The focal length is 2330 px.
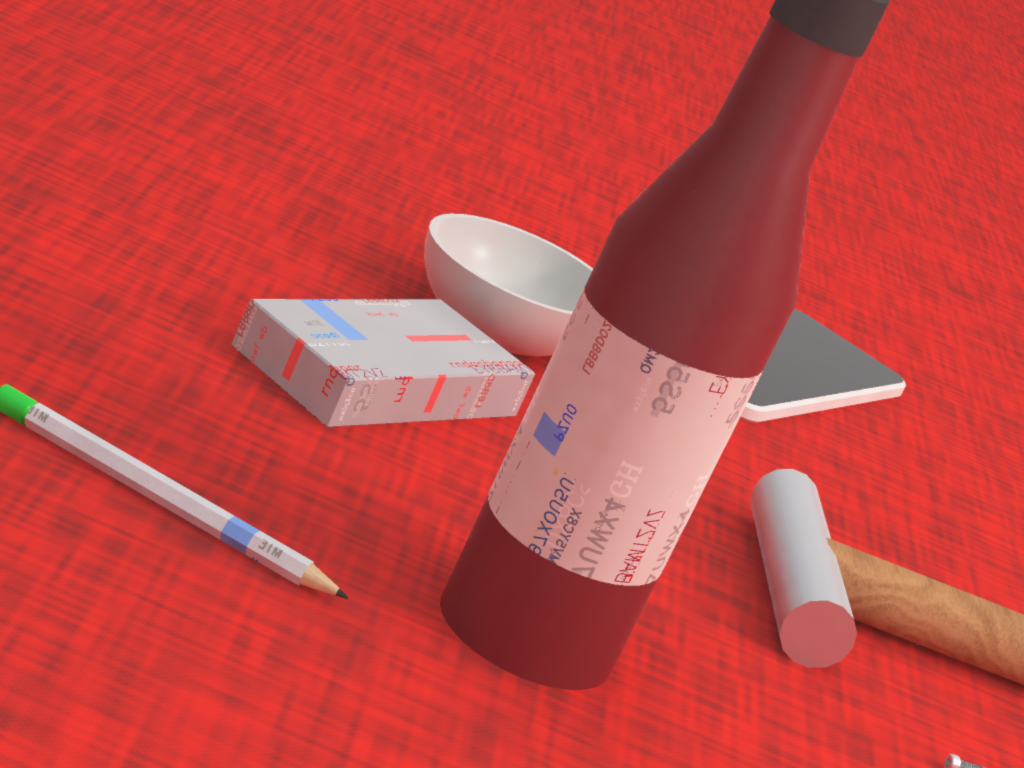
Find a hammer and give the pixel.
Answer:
[870,588]

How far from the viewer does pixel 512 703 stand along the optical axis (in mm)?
707

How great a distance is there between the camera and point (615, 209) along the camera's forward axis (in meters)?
1.23

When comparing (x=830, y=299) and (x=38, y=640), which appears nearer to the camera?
(x=38, y=640)

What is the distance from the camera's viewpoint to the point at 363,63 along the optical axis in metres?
1.28

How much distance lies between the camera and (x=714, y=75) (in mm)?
1622

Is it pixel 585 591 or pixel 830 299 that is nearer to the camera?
pixel 585 591

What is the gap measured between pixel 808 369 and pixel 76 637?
52.5 cm

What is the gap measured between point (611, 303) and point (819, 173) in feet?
2.70

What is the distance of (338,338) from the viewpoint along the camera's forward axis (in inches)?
33.58

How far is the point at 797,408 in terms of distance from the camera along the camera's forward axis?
1.04m

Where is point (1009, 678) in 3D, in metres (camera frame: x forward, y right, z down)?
(0.872, 0.186, 0.110)

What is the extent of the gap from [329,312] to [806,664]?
21.9 centimetres

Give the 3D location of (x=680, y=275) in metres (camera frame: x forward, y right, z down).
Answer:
(0.676, 0.049, -0.031)

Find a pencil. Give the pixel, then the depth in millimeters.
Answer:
(164, 491), 724 millimeters

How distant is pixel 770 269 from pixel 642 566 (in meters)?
0.10

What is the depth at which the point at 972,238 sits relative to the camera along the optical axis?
4.929ft

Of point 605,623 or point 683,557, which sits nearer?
point 605,623

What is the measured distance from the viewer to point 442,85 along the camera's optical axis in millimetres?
1305
